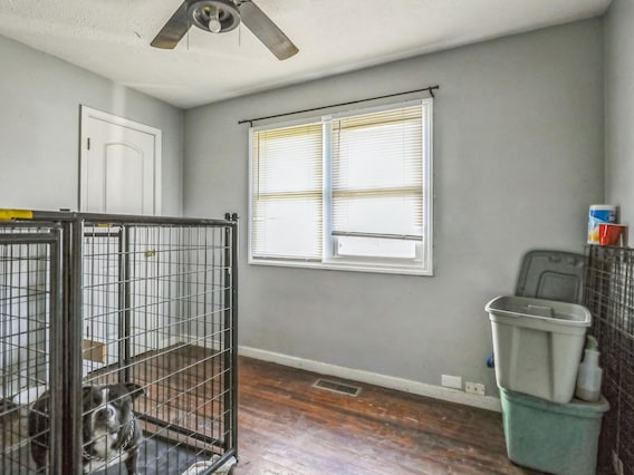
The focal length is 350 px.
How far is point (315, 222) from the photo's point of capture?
3.08 m

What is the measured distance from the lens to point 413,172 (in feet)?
8.82

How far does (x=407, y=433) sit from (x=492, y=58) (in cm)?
249

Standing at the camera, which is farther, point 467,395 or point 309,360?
point 309,360

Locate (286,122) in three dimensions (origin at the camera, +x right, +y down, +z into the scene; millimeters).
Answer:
(-278, -1035, 3167)

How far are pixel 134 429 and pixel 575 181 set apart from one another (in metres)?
2.76

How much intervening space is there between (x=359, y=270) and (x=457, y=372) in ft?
3.26

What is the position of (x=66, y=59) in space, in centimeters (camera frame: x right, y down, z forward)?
(-194, -138, 267)

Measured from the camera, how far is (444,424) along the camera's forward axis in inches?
87.9

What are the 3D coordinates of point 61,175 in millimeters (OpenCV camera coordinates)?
(-1983, -481, 2677)

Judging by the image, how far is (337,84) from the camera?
2974mm

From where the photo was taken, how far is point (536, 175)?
92.3 inches

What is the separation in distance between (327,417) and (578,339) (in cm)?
146

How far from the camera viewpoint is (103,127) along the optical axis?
2.97 m

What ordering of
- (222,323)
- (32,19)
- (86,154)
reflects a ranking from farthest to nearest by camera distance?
(86,154)
(32,19)
(222,323)

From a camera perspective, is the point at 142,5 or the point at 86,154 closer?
the point at 142,5

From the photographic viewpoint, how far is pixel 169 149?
3.63 metres

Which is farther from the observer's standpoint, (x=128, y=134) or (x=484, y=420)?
(x=128, y=134)

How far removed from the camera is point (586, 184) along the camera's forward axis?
2236 mm

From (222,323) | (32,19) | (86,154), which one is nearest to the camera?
(222,323)

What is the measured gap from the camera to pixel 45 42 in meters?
2.43

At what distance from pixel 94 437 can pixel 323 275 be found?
198 centimetres

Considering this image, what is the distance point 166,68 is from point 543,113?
110 inches
